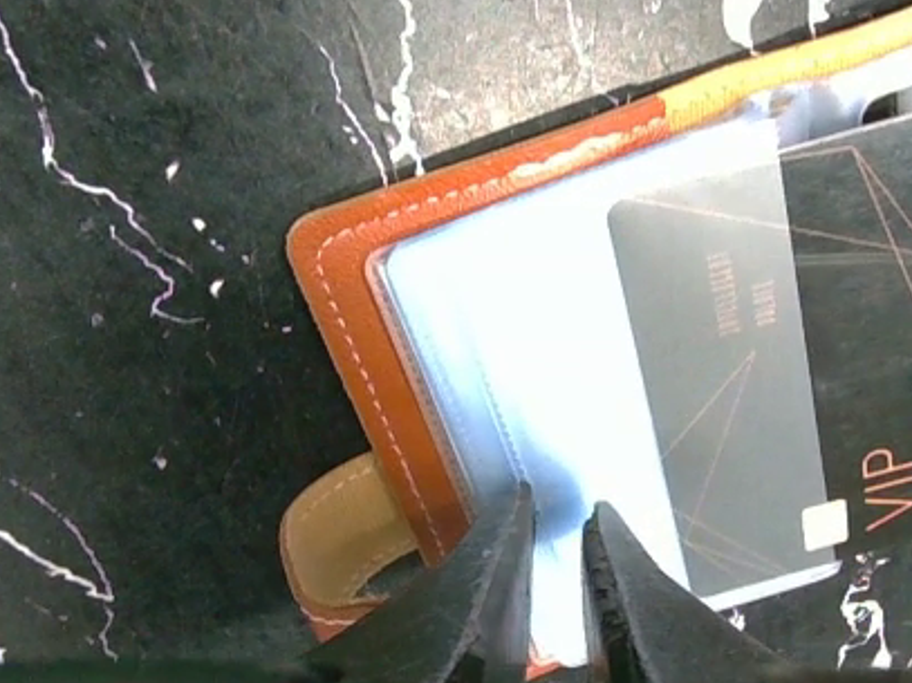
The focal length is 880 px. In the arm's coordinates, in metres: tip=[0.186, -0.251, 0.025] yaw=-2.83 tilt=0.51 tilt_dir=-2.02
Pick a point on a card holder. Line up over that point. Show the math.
Card holder: pixel (408, 482)
Going straight down, the gripper lands at: (553, 515)
Offset right in the picture ≈ -0.023 m
Offset up in the picture ≈ 0.011 m
Picture right, in the arm's axes = (cos(yaw), sin(yaw)) = (cos(-2.83), sin(-2.83)) = (-0.952, -0.307)
Picture up, in the arm's axes = (-sin(yaw), cos(yaw)) = (0.307, -0.952)
Move = offset right * picture right + offset up * picture up = -0.023 * (-0.952, -0.307) + 0.011 * (0.307, -0.952) = (0.025, -0.003) m
Goal = tip + move = (0.186, -0.251) + (0.025, -0.003) = (0.211, -0.254) m
Distance to move = sqrt(0.025^2 + (-0.003)^2) = 0.025 m
Lined up before the move (within 0.02 m)? 0.025 >= 0.02, so no
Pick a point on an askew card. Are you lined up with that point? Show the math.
Askew card: pixel (787, 314)
Going straight down, the gripper lands at: (553, 515)
Offset right in the picture ≈ 0.038 m
Offset up in the picture ≈ 0.033 m
Picture right, in the arm's axes = (cos(yaw), sin(yaw)) = (cos(-2.83), sin(-2.83)) = (-0.952, -0.307)
Picture up, in the arm's axes = (-sin(yaw), cos(yaw)) = (0.307, -0.952)
Move = offset right * picture right + offset up * picture up = 0.038 * (-0.952, -0.307) + 0.033 * (0.307, -0.952) = (-0.026, -0.043) m
Goal = tip + move = (0.186, -0.251) + (-0.026, -0.043) = (0.160, -0.294) m
Distance to move = sqrt((-0.026)^2 + (-0.043)^2) = 0.050 m
Lined up (within 0.02 m)? 0.050 >= 0.02, so no
